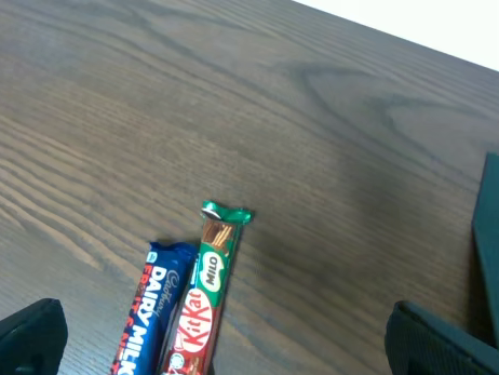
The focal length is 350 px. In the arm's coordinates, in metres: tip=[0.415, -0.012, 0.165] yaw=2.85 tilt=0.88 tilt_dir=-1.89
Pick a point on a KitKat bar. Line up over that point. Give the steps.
KitKat bar: at (185, 365)
Spot straight below the gripper: (212, 340)
Gap right in the picture ~ -0.018 m
Gap up in the picture ~ -0.016 m
Picture right, in the arm's axes = (cos(yaw), sin(yaw)) = (cos(2.85), sin(2.85)) = (-0.958, 0.287)
Picture up, in the arm's axes = (-sin(yaw), cos(yaw)) = (-0.287, -0.958)
Move = gap right * picture right + gap up * picture up = -0.018 * (-0.958, 0.287) + (-0.016) * (-0.287, -0.958) = (0.022, 0.010) m
New position = tip + move = (0.415, -0.012) + (0.022, 0.010) = (0.437, -0.002) m
Length of the move = sqrt(0.022**2 + 0.010**2) = 0.024 m
Lined up to begin with (within 0.02 m)? 0.024 >= 0.02, so no
